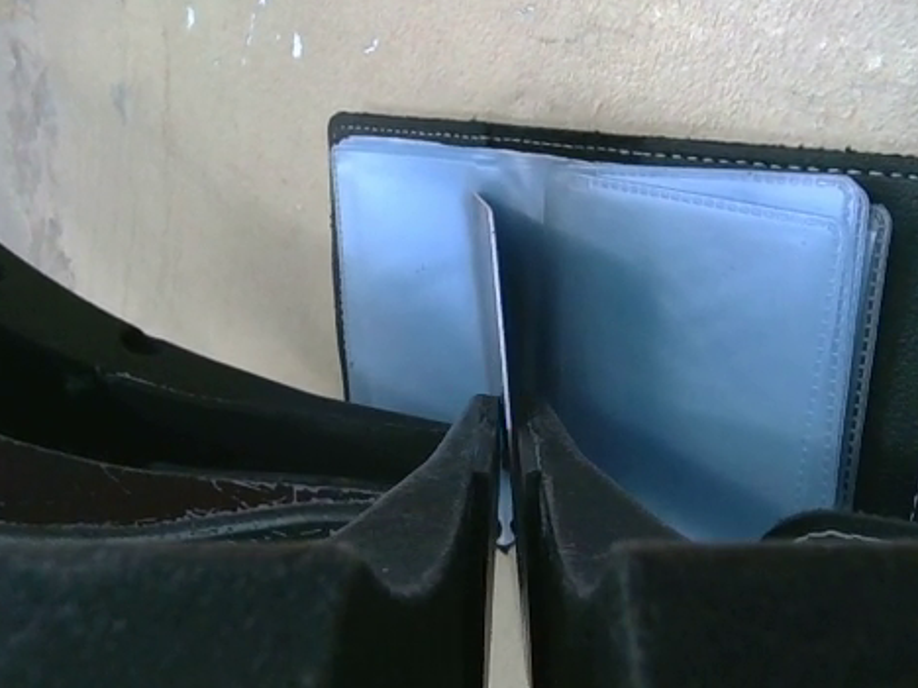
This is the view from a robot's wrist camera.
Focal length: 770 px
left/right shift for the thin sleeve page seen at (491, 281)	left by 0.3 cm
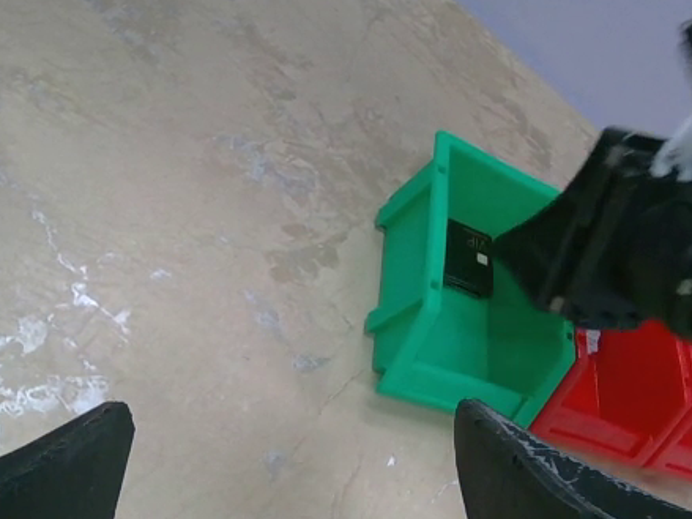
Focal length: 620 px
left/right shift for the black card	right by 12.9 cm
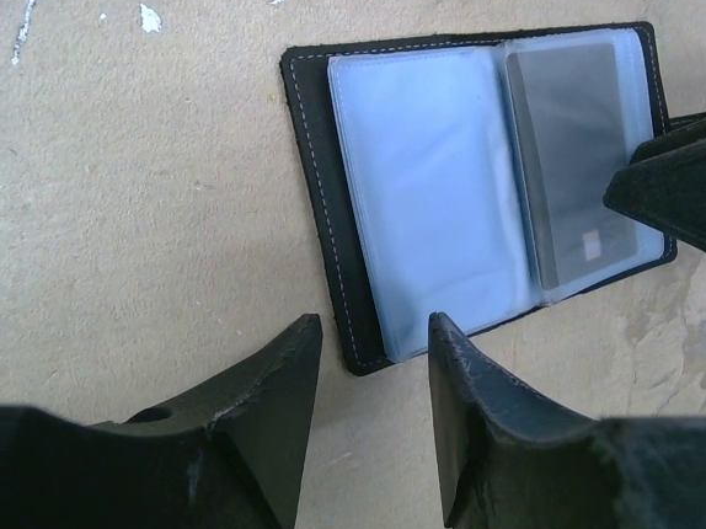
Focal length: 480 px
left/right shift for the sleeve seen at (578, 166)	right by 7.5 cm
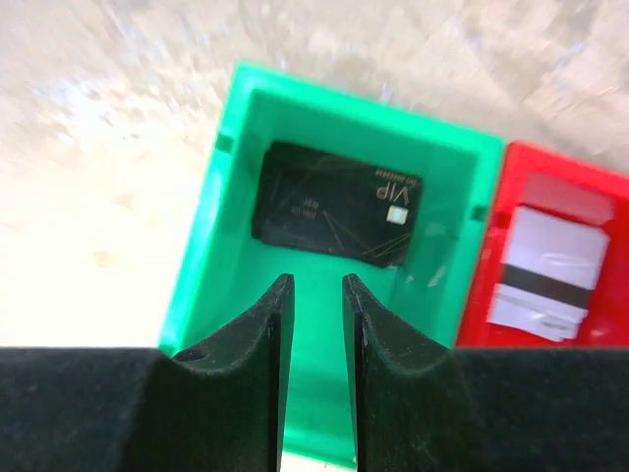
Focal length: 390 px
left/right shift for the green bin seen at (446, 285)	right by 5.5 cm
